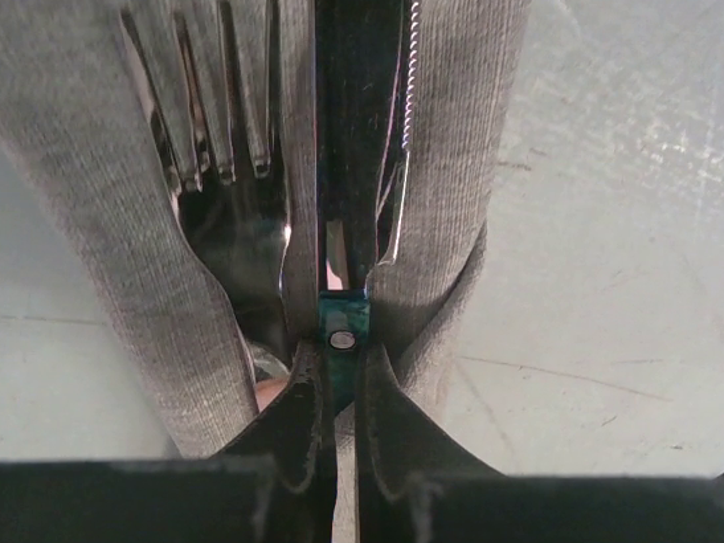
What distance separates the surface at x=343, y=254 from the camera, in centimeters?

12.1cm

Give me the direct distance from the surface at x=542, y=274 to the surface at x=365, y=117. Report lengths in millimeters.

89mm

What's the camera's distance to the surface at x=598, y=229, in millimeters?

163mm

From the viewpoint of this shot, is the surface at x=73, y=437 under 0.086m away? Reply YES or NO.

NO

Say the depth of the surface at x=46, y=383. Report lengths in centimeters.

15.8cm

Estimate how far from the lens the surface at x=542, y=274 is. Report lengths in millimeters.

170mm

